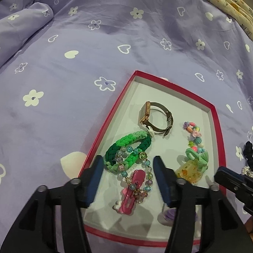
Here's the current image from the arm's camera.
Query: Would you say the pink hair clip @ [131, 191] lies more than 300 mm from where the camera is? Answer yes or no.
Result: No.
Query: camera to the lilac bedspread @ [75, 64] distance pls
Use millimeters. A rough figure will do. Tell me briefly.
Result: That's 228 mm.
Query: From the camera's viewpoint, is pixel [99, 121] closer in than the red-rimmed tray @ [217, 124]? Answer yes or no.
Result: Yes.
